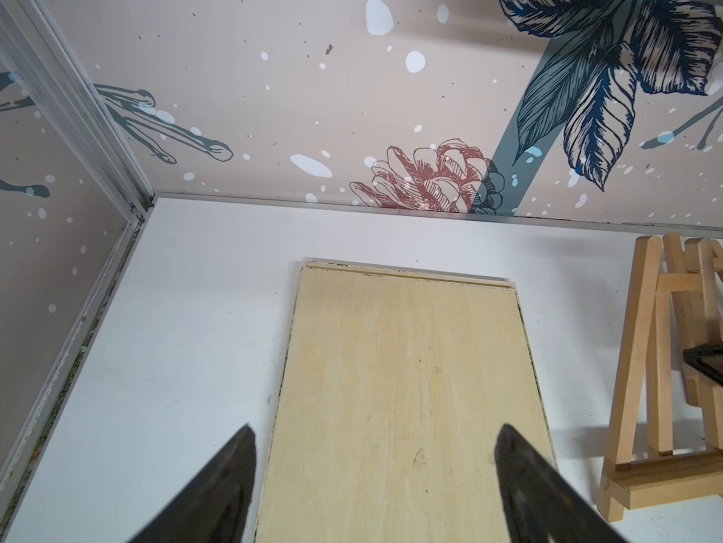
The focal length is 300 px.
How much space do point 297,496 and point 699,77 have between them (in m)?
0.66

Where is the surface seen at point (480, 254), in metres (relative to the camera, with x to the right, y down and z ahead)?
(0.190, -0.026, 0.475)

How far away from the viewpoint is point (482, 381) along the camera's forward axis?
35.2 centimetres

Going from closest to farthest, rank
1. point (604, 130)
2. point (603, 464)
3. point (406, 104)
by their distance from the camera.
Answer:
point (603, 464) → point (406, 104) → point (604, 130)

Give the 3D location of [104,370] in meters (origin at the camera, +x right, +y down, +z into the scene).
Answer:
(-0.278, 0.101, 0.345)

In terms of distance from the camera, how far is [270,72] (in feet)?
1.19

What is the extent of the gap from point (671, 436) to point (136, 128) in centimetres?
73.5

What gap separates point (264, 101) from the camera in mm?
390

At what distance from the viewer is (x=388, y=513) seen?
28.5 centimetres

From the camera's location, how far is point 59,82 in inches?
13.71

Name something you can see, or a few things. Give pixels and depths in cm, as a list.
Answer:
- plywood board (407, 376): 34.7 cm

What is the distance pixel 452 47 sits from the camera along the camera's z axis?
0.34m

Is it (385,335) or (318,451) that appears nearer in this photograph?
(318,451)

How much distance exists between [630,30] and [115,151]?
658 mm

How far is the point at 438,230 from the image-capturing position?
0.49 metres

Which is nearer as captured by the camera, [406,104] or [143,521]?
[143,521]

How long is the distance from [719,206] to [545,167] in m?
0.39

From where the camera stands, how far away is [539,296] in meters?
0.45
